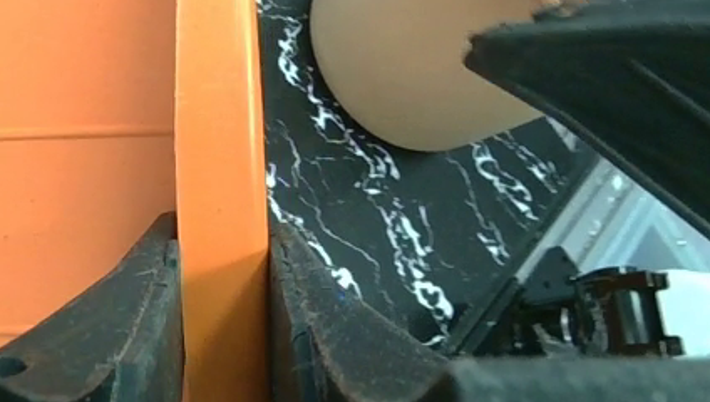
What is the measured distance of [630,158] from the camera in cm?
19.1

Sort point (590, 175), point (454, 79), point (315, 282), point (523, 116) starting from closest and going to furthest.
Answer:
point (315, 282)
point (454, 79)
point (523, 116)
point (590, 175)

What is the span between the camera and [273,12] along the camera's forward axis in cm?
62.7

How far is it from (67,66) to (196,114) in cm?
4.4

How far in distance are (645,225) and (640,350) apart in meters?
0.321

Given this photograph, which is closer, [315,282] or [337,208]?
[315,282]

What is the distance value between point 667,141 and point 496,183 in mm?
551

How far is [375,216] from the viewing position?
2.077ft

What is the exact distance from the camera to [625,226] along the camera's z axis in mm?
835

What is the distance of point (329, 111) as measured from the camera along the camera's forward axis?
634 mm

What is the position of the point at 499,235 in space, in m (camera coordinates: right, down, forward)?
(0.133, 0.031, 0.718)

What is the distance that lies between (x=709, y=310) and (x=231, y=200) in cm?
50.9

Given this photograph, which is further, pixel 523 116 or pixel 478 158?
pixel 478 158

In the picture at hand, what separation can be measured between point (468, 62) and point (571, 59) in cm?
2.5

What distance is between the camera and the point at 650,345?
565 mm

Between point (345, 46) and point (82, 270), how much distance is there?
466 mm

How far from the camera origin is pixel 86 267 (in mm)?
152

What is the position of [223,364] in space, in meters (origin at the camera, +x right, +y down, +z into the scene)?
(-0.022, 0.027, 0.122)

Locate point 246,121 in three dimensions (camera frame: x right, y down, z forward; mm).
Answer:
(-18, -13, 120)

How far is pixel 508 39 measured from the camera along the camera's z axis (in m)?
0.181

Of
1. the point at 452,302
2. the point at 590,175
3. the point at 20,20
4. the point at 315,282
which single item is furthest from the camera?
the point at 590,175

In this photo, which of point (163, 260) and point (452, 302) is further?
point (452, 302)

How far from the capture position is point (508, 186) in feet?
2.438
